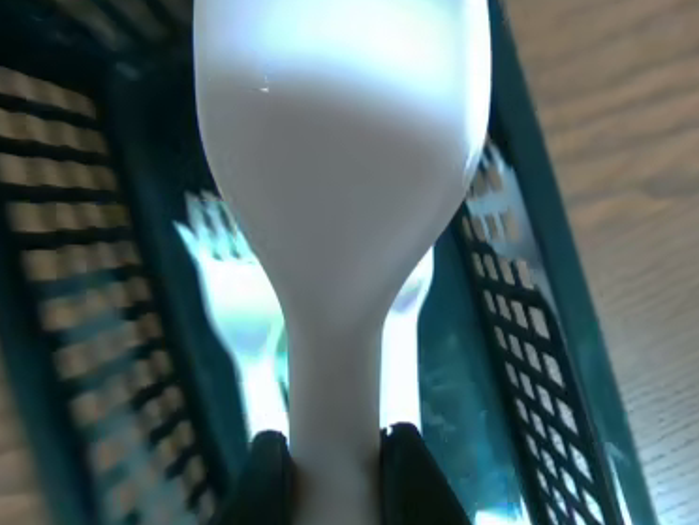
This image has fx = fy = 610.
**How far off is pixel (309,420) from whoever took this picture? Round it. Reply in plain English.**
The estimated depth of pixel (309,420) from the camera is 4 inches.

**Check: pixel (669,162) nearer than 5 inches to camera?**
No

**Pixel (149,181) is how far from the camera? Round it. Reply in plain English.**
From the viewpoint of this photo, pixel (149,181) is 8 inches away.

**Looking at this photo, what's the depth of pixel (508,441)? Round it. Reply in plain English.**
Along the camera's viewing axis, pixel (508,441) is 9 inches out.

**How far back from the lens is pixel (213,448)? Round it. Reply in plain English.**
Looking through the camera, pixel (213,448) is about 9 inches away.

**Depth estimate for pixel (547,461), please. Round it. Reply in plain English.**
In camera coordinates, pixel (547,461) has a depth of 8 inches.

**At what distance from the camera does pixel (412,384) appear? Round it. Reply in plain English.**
From the lens, pixel (412,384) is about 8 inches away.

